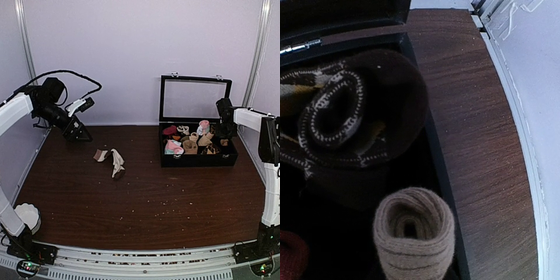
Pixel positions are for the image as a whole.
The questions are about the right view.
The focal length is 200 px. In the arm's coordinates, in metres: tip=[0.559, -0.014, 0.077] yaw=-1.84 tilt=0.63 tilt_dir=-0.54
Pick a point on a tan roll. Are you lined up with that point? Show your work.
Tan roll: pixel (414, 234)
Spot straight below the gripper: (411, 244)
Error right in the image ≈ -0.002 m
Error up in the image ≈ 0.012 m
Image right, in the arm's axes = (cos(yaw), sin(yaw)) = (cos(-1.84), sin(-1.84)) = (-0.266, -0.964)
Image up, in the arm's axes = (-sin(yaw), cos(yaw)) = (0.964, -0.266)
Move = error right × image right + error up × image up = -0.002 × (-0.266, -0.964) + 0.012 × (0.964, -0.266) = (0.012, -0.001) m
Goal = tip + move = (0.559, -0.014) + (0.012, -0.001) = (0.571, -0.015) m
Distance to move = √(0.012² + (-0.001)²) = 0.012 m
Lined up (within 0.02 m)? 0.012 < 0.02, so yes
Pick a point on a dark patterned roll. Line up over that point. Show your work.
Dark patterned roll: pixel (342, 116)
Spot straight below the gripper: (411, 244)
Error right in the image ≈ -0.031 m
Error up in the image ≈ 0.059 m
Image right, in the arm's axes = (cos(yaw), sin(yaw)) = (cos(-1.84), sin(-1.84)) = (-0.266, -0.964)
Image up, in the arm's axes = (-sin(yaw), cos(yaw)) = (0.964, -0.266)
Move = error right × image right + error up × image up = -0.031 × (-0.266, -0.964) + 0.059 × (0.964, -0.266) = (0.065, 0.014) m
Goal = tip + move = (0.559, -0.014) + (0.065, 0.014) = (0.624, 0.000) m
Distance to move = √(0.065² + 0.014²) = 0.066 m
Lined up before the move (within 0.02 m)? 0.066 ≥ 0.02, so no
